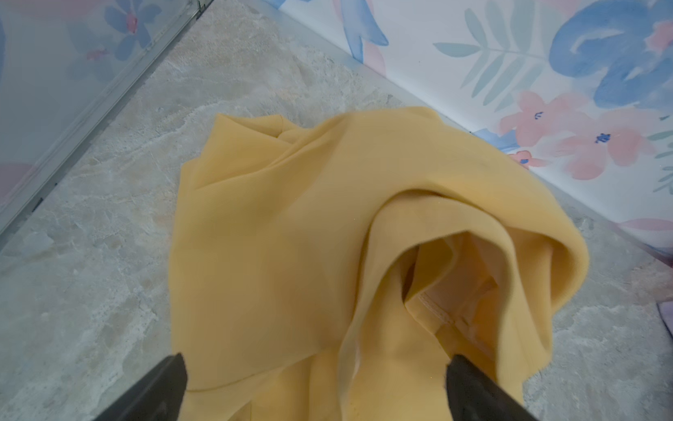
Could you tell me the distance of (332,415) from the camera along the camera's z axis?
14.7cm

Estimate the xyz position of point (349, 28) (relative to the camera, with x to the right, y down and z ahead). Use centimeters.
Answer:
(1.4, -18.9, 30.7)

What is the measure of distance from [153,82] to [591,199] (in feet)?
1.700

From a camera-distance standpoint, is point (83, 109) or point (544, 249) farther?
point (83, 109)

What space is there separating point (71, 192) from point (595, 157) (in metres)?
0.506

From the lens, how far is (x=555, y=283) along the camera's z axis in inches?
5.06

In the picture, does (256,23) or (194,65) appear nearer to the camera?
(194,65)

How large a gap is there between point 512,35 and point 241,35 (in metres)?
0.255

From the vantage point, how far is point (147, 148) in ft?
0.686

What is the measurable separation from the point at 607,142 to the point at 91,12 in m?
0.507

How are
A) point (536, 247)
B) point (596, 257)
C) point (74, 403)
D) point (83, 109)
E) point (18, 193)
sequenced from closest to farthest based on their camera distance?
1. point (536, 247)
2. point (74, 403)
3. point (18, 193)
4. point (83, 109)
5. point (596, 257)

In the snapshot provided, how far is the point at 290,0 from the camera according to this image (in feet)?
0.995

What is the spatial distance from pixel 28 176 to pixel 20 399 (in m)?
0.168

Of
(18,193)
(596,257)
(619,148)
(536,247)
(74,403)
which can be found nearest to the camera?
(536,247)

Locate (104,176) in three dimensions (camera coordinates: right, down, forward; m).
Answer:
(-0.176, -0.024, 0.194)

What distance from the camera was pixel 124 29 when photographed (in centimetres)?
24.7

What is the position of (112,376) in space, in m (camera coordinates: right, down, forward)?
(-0.146, 0.100, 0.165)

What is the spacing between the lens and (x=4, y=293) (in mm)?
157

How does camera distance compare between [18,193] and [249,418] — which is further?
[18,193]

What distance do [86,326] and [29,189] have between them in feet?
0.463

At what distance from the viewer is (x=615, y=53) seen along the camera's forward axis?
0.251 metres

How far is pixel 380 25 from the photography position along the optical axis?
11.54 inches

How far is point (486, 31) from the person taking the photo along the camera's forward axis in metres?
0.268
